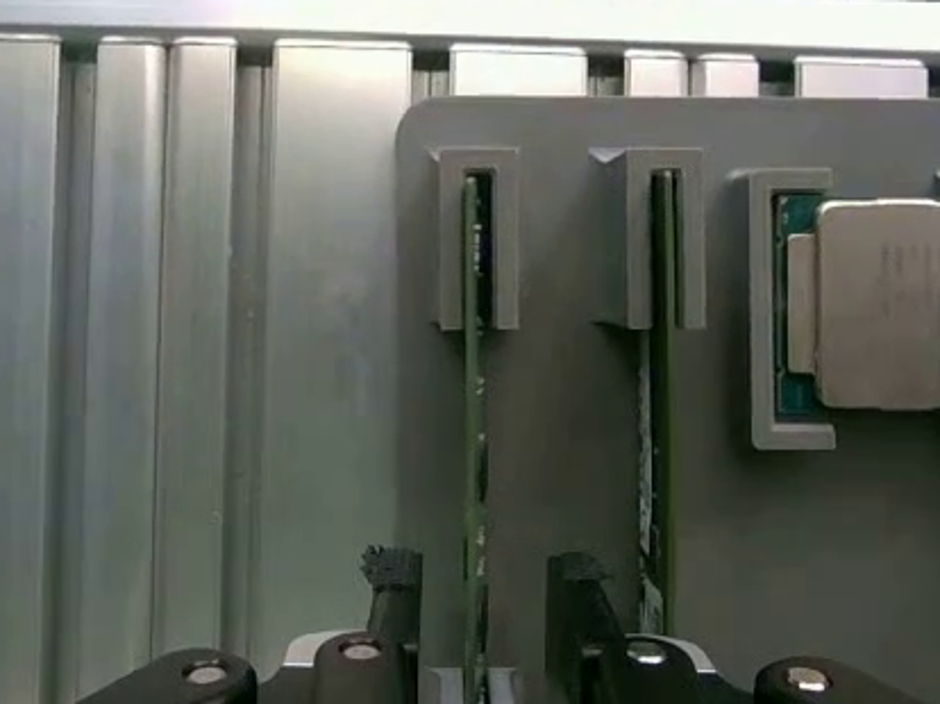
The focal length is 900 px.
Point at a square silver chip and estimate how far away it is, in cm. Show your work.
Position in the image: (904, 266)
Edge pixels: (907, 200), (907, 409)
Size in pixels = 409 - 200 = 209 px
True size ≈ 4.3 cm
Depth = focal length · true size / size in pixels = 900 · 4.3 / 209 = 18.5 cm
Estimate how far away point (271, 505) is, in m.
0.196
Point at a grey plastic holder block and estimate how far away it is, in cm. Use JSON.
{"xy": [627, 171], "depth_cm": 17.4}
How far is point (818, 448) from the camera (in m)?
0.195
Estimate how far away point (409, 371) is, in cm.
19.5
